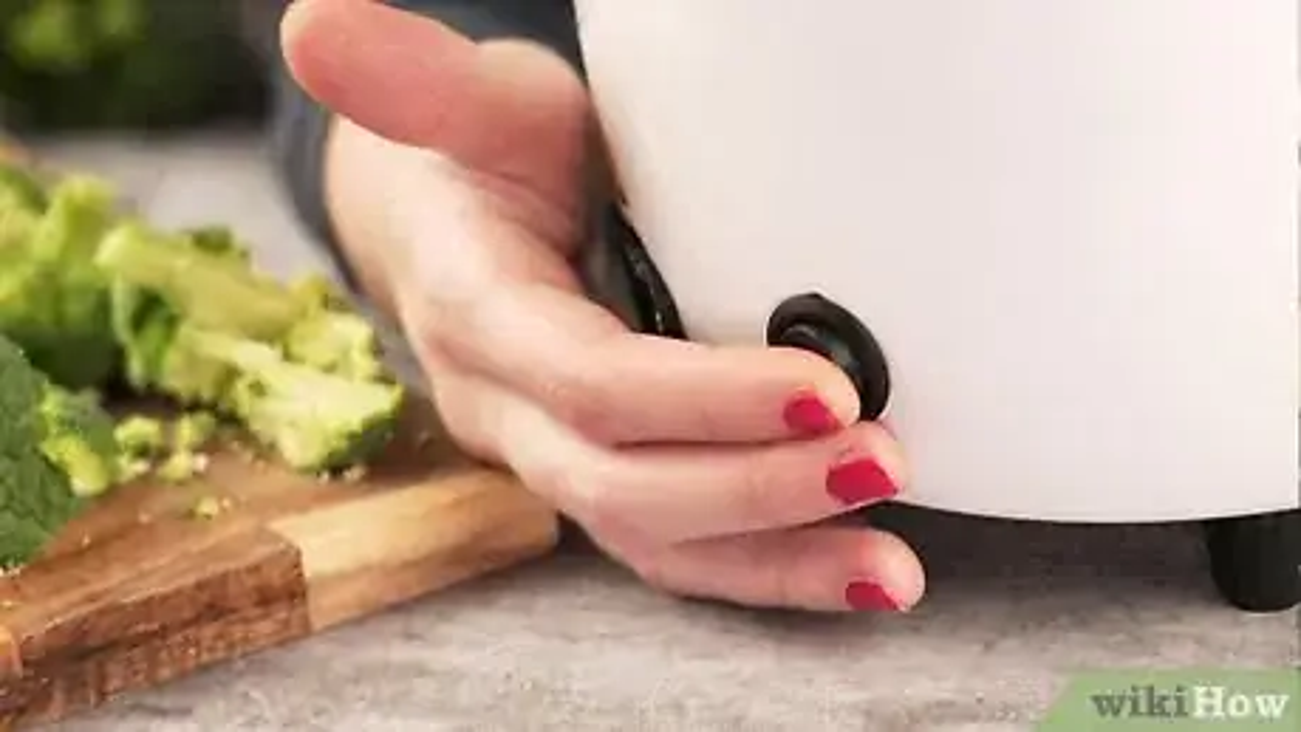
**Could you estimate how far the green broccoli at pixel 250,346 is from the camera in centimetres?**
The camera is 64.2 cm from the green broccoli at pixel 250,346.

